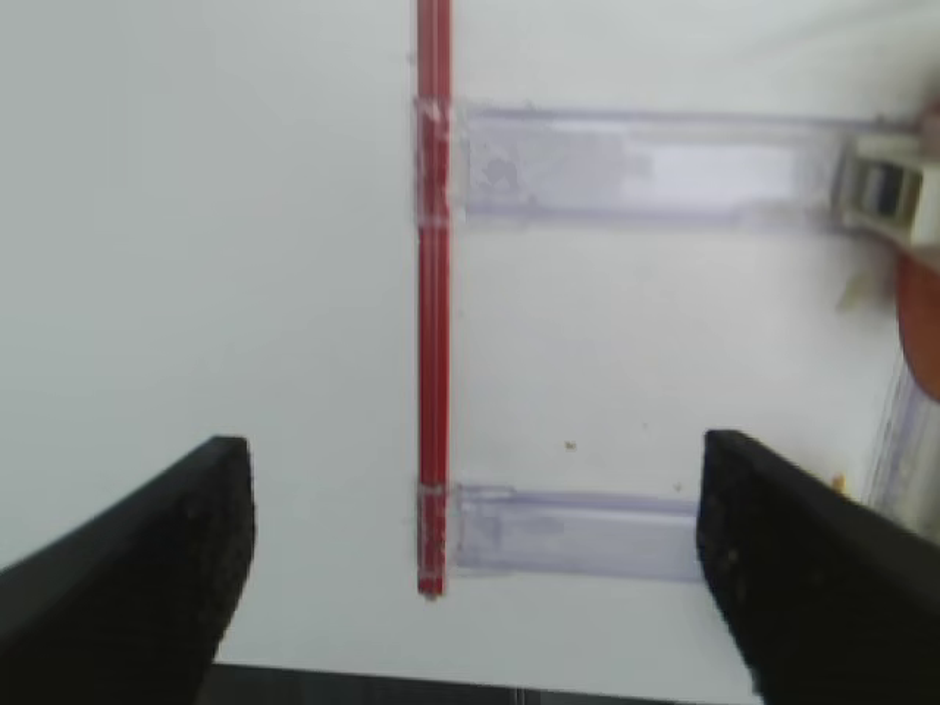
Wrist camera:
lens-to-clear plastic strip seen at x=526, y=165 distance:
232 mm.
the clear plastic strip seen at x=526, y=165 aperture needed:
34 mm.
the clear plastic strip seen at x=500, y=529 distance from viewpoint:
284 mm.
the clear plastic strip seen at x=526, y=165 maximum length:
121 mm.
